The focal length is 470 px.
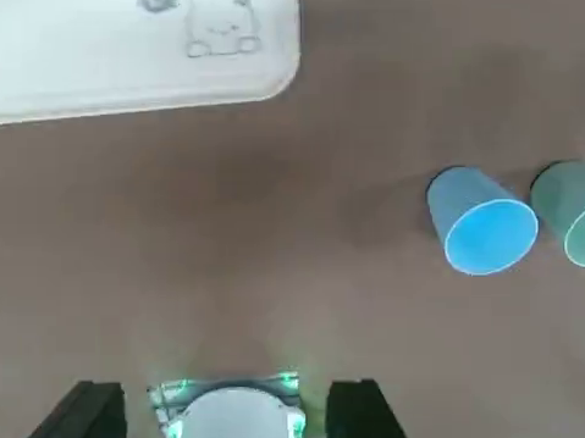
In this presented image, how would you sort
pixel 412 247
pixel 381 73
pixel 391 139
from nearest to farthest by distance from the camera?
pixel 381 73, pixel 391 139, pixel 412 247

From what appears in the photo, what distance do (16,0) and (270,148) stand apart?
0.228 m

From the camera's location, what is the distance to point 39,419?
61.2cm

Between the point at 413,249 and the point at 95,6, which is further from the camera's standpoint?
the point at 413,249

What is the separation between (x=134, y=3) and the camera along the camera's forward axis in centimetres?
35.7

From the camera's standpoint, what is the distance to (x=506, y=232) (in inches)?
17.00

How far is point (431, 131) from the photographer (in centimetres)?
43.8

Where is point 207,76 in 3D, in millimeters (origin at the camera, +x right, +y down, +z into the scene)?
(-71, -117, 391)

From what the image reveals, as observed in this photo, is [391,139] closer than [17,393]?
Yes

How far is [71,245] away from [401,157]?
1.104 feet

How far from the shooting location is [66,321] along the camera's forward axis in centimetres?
52.0

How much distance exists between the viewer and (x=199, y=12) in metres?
0.365

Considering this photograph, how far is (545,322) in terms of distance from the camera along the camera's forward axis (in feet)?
1.929

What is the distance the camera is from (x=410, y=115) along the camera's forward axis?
428 millimetres

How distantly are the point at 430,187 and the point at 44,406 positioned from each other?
1.835ft

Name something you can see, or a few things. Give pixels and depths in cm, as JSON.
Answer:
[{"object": "blue cup", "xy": [483, 221], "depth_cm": 45.1}]

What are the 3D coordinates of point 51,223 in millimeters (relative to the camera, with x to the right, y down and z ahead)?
(-238, 5, 451)

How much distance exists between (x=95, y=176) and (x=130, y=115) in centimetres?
7.1
